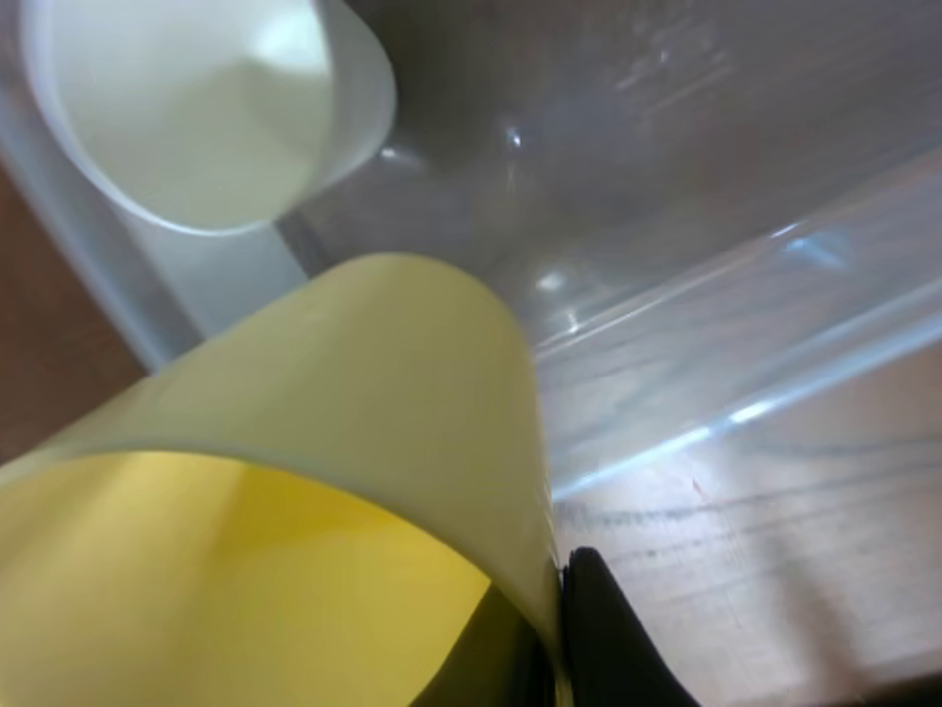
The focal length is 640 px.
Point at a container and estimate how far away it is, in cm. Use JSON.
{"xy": [752, 187], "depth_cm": 23.2}
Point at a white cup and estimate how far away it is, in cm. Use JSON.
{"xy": [218, 99], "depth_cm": 15.3}
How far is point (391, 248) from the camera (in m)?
0.248
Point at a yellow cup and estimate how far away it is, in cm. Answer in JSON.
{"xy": [267, 543], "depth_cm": 12.6}
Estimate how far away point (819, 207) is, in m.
0.232
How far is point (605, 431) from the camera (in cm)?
26.8
